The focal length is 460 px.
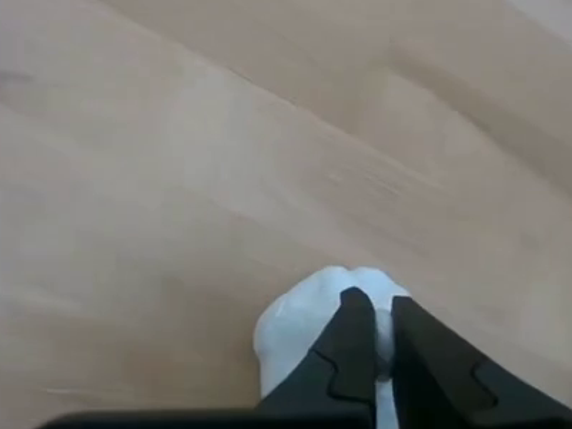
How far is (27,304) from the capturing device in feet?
0.49

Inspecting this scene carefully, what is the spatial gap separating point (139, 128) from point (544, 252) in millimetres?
166

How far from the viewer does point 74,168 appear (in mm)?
158

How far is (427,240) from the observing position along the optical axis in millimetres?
175

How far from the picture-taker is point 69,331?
0.15 m

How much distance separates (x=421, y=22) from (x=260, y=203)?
104mm

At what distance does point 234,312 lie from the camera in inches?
6.24

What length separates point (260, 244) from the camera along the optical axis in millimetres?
164

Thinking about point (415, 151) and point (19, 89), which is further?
point (415, 151)

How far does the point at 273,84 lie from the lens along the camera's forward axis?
17.5 centimetres

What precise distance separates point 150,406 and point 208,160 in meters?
0.08

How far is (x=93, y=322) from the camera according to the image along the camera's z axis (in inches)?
5.94

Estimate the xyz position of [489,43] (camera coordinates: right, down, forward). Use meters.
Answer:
(0.090, -0.076, 0.196)

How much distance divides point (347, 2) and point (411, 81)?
4.1cm

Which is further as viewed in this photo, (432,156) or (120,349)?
(432,156)

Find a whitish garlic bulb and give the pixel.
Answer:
[317,325]

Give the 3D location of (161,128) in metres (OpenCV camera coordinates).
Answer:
(-0.041, -0.029, 0.165)
